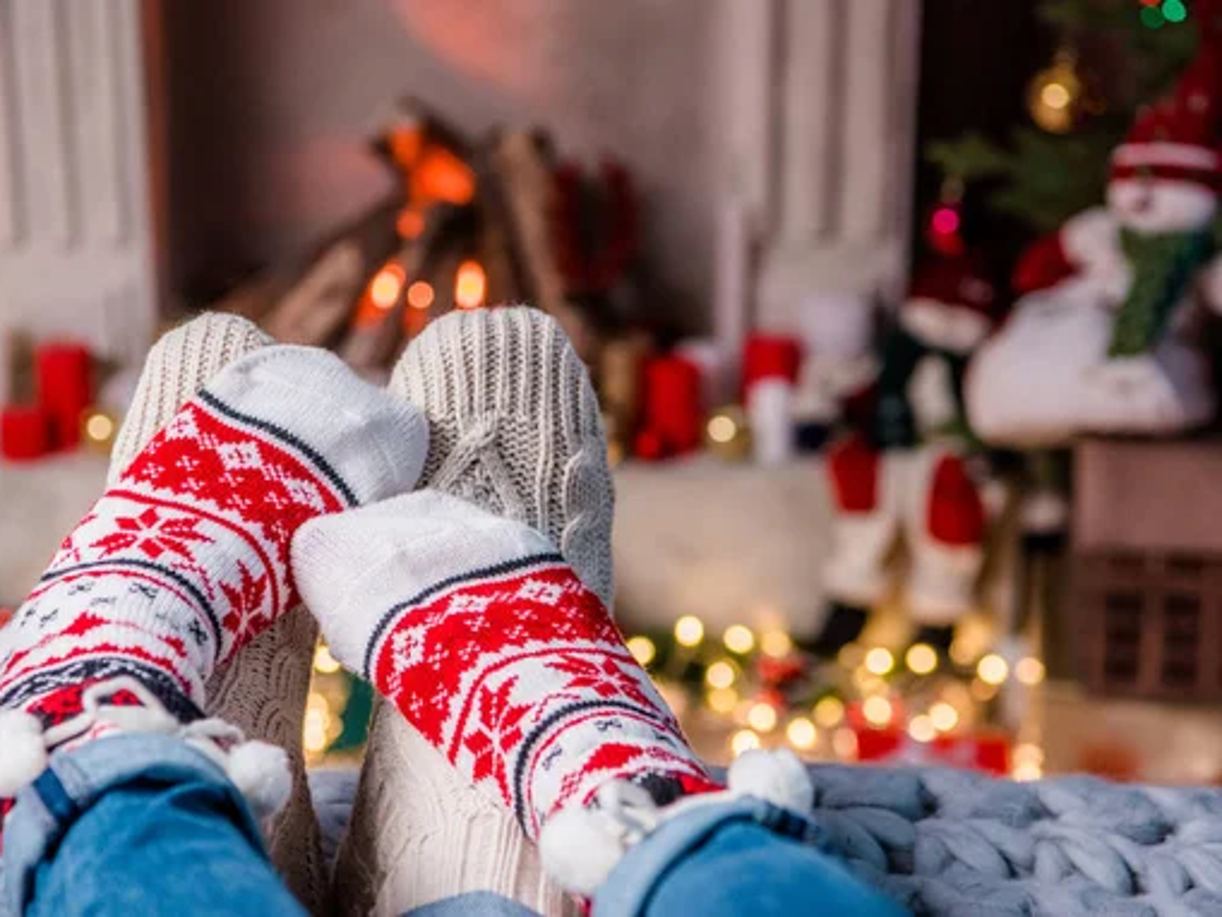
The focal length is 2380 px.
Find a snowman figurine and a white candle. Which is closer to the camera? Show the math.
Snowman figurine: at (1119, 294), depth ≈ 213.9 cm
White candle: at (731, 279), depth ≈ 252.7 cm
Compare the depths: 213.9 < 252.7
Closer to the camera: snowman figurine
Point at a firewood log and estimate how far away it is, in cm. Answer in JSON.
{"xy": [536, 231], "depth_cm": 250.4}
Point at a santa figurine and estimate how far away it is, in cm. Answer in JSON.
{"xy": [911, 469], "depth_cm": 233.1}
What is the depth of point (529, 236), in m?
2.508
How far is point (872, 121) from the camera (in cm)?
245.2
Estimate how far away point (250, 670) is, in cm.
146.2
